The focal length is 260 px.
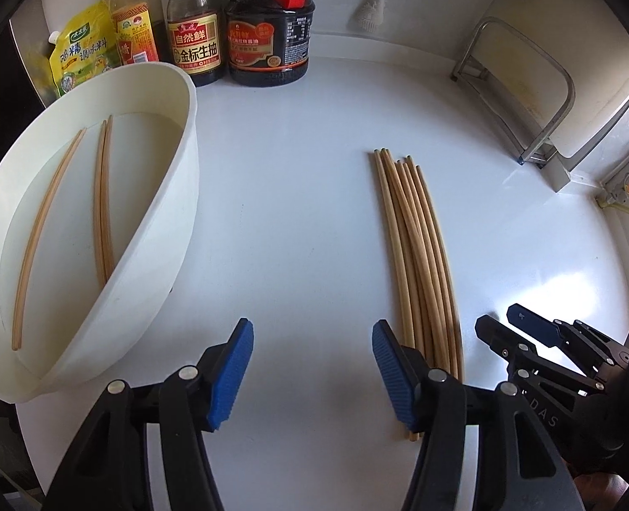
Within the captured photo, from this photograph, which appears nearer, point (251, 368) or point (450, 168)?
point (251, 368)

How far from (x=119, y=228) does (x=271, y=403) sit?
0.510 feet

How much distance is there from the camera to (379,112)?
0.836 ft

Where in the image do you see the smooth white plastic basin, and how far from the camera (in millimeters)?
[188, 154], 109 millimeters

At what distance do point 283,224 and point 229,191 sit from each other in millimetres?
53

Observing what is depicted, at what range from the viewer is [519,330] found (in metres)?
0.167

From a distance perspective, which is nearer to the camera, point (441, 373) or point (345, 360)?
point (441, 373)

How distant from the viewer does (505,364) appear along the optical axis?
16.0 cm

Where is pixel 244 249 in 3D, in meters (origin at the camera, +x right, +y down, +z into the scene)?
(-0.048, -0.004, 0.173)

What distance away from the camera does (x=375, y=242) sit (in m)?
0.187

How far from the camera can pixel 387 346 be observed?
0.327ft

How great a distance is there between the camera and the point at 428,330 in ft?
0.523

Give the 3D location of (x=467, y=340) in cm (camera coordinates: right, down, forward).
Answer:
(11.7, 6.4, 16.5)

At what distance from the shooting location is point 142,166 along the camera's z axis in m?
0.164

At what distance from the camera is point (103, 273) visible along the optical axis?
0.127 m

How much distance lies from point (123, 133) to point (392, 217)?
259 mm

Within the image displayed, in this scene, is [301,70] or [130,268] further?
[301,70]

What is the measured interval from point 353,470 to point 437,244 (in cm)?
17.6

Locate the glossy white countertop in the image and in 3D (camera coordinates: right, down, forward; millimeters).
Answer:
(289, 179), at (-20, -61, 200)
